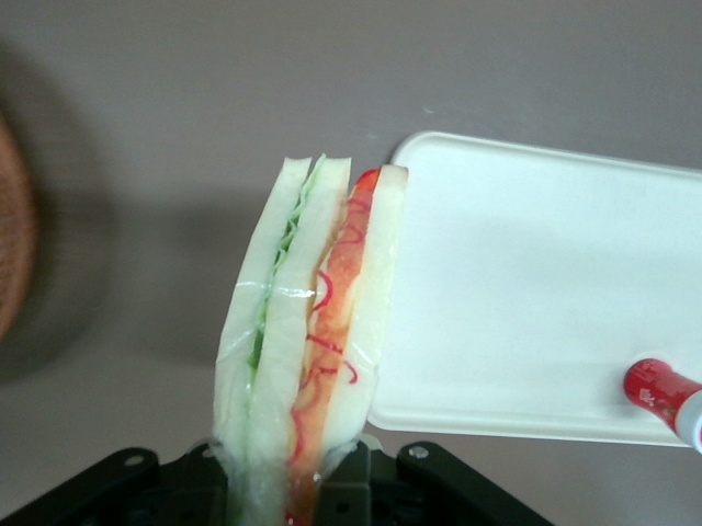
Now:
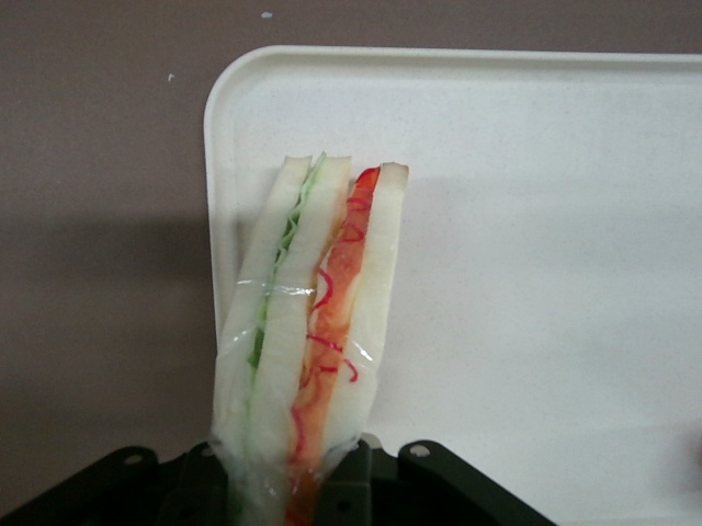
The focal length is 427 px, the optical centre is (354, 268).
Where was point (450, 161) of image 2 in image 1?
[512, 202]
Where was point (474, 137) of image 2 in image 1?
[527, 190]
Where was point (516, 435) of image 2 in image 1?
[524, 361]
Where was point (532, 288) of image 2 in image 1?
[545, 278]
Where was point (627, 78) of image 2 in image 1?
[613, 169]
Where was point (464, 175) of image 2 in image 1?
[519, 210]
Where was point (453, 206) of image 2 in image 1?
[510, 226]
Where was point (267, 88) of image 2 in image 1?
[423, 150]
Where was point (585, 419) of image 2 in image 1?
[563, 357]
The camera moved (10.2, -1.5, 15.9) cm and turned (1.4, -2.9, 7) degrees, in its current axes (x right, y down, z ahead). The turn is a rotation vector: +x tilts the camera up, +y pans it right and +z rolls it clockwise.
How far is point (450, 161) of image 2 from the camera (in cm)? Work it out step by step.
Same point in image 1: (512, 202)
Lens distortion: small
Without the rotation = (512, 202) rotated by (-1.4, 2.9, -7) degrees = (527, 191)
Shift in x = 527 - 450 = 77 px
Pixels from centre = 527 - 354 = 173 px
Depth = (focal length * move right - pixels from centre * move ahead) / shift = (427 * 10.2 - 173 * 15.9) / 77 = (4355.4 - 2750.7) / 77 = 1604.7 / 77 = 20.8 cm
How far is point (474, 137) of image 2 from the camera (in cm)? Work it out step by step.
Same point in image 1: (527, 190)
Lens distortion: small
Without the rotation = (527, 190) rotated by (-1.4, 2.9, -7) degrees = (541, 177)
Shift in x = 541 - 474 = 67 px
Pixels from centre = 541 - 354 = 187 px
Depth = (focal length * move right - pixels from centre * move ahead) / shift = (427 * 10.2 - 187 * 15.9) / 67 = (4355.4 - 2973.3) / 67 = 1382.1 / 67 = 20.6 cm
